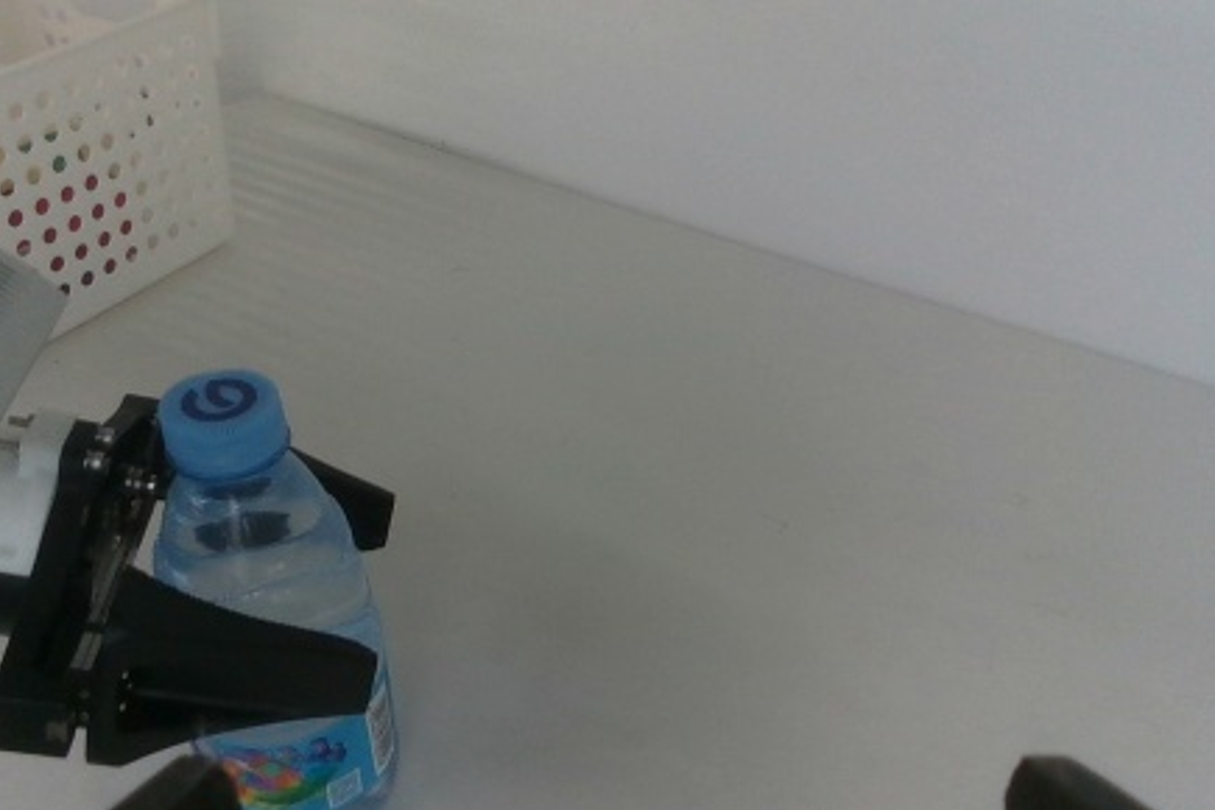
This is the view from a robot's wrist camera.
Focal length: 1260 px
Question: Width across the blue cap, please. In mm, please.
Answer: approx. 30 millimeters

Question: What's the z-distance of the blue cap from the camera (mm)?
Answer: approx. 313 millimeters

